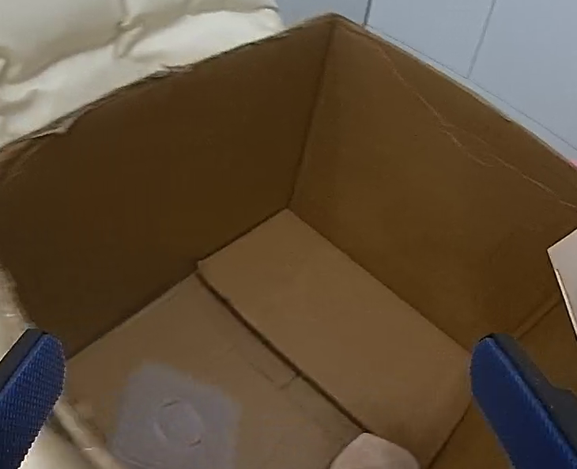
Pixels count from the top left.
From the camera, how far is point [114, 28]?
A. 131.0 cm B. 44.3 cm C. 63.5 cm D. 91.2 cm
B
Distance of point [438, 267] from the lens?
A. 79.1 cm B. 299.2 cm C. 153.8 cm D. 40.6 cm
D
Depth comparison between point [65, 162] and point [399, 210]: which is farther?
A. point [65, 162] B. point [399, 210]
B
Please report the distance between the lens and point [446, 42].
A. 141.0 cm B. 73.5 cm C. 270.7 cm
A
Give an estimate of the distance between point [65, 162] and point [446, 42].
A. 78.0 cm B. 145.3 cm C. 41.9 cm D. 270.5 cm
B
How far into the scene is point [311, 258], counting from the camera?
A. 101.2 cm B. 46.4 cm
B
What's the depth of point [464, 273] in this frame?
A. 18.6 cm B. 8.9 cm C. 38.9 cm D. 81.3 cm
C
